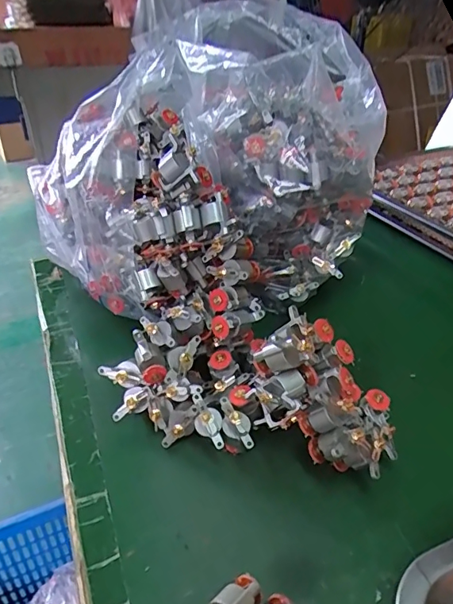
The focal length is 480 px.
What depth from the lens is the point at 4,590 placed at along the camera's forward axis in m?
0.878

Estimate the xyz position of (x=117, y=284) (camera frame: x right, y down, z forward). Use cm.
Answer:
(-7.5, -1.2, 33.7)

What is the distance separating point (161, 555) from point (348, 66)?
1.161 feet

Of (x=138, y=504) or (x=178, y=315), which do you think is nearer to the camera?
(x=138, y=504)

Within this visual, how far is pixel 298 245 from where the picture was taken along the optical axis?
14.90 inches

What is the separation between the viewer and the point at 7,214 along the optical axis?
2.646m

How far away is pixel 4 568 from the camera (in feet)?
2.821

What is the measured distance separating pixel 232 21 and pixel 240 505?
366mm

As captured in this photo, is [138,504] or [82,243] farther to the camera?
[82,243]

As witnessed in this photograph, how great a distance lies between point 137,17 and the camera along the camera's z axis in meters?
2.042

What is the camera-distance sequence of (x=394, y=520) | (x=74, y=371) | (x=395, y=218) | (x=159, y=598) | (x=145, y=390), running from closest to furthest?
(x=159, y=598), (x=394, y=520), (x=145, y=390), (x=74, y=371), (x=395, y=218)

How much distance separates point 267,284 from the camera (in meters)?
0.395

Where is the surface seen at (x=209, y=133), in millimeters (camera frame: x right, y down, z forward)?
(-12, -123, 354)

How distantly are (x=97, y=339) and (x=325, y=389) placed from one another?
0.664 feet

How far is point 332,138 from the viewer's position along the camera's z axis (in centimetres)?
34.2

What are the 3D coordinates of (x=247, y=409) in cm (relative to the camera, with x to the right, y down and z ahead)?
(1.3, 6.5, 29.1)

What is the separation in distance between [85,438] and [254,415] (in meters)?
0.106

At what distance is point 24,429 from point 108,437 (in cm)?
119.3

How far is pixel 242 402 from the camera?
0.291 m

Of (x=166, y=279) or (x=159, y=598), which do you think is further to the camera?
(x=166, y=279)

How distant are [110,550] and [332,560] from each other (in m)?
0.111

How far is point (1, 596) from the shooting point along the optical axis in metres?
0.878

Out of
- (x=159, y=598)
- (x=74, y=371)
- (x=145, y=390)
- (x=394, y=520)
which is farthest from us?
(x=74, y=371)
